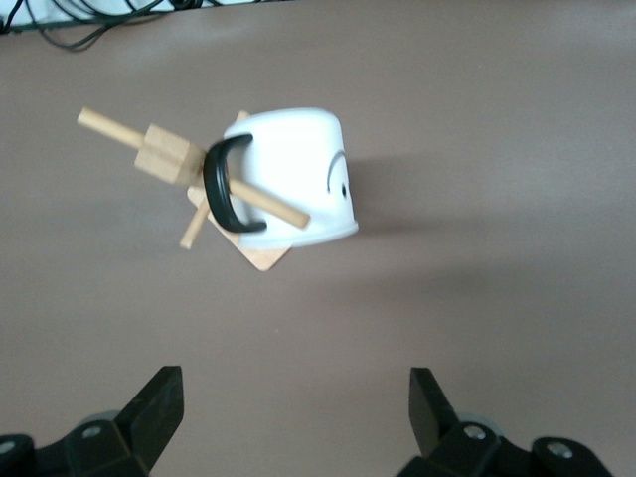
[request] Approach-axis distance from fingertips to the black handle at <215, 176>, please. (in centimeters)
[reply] 7.4 cm.
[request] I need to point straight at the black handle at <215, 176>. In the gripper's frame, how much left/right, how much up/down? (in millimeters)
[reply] Left 53 mm, then up 96 mm.
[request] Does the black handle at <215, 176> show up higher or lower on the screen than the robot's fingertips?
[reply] Higher.
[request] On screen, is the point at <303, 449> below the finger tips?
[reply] Yes.
